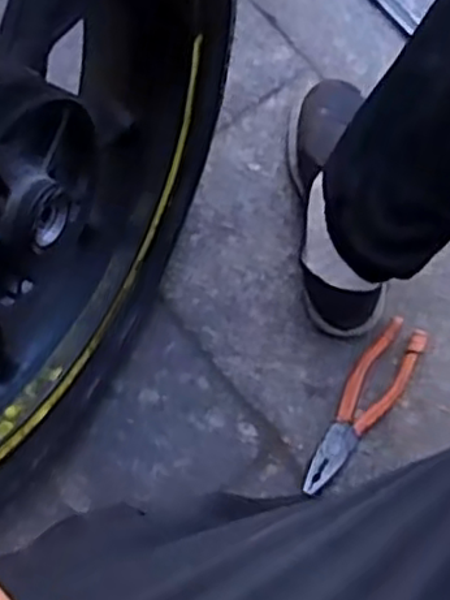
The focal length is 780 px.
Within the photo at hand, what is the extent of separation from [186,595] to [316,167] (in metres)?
0.557

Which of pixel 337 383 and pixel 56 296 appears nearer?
pixel 56 296

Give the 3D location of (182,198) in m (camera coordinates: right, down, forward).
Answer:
(-0.040, -0.094, 0.731)

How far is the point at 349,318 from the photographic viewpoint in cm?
77.8

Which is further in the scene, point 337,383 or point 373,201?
point 337,383

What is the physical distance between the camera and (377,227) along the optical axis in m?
0.674

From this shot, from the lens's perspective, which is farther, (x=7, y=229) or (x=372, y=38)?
(x=372, y=38)

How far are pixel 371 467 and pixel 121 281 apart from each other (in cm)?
29.7

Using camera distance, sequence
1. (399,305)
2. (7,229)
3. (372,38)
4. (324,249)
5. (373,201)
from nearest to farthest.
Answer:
(7,229), (373,201), (324,249), (399,305), (372,38)

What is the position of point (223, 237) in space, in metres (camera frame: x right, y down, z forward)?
(-0.003, -0.065, 0.825)

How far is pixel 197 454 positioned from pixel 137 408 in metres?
0.074

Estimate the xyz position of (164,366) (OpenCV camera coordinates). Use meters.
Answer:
(-0.060, 0.066, 0.776)

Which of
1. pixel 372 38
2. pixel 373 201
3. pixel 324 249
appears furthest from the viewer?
pixel 372 38

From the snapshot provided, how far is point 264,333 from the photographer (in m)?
0.794

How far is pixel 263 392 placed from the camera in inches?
30.72

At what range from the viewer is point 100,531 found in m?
0.324

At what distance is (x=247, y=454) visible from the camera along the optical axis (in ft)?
2.478

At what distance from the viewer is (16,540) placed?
27.98 inches

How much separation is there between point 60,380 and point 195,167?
0.229 meters

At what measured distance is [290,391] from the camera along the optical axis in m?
0.783

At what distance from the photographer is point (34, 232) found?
499mm

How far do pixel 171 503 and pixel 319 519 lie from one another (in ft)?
1.414

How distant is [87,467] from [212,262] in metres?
0.244
